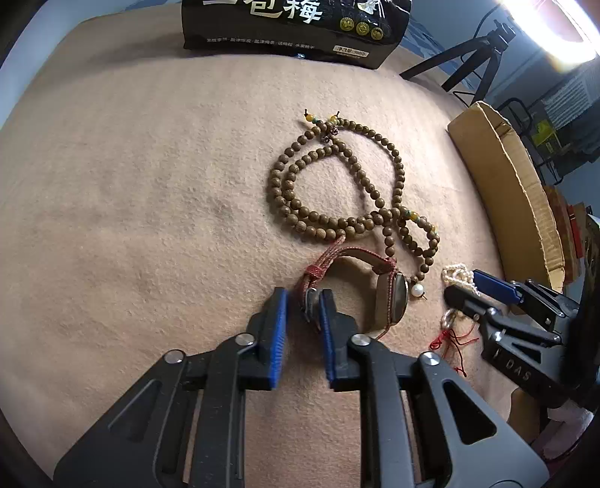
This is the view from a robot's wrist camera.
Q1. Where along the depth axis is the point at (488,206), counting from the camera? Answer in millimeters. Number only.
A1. 199

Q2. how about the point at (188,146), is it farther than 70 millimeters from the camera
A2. yes

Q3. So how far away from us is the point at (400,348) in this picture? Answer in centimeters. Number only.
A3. 13.0

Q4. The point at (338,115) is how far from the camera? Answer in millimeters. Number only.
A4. 173

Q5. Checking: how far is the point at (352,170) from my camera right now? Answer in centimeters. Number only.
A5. 15.9

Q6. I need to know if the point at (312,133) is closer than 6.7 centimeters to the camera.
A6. no

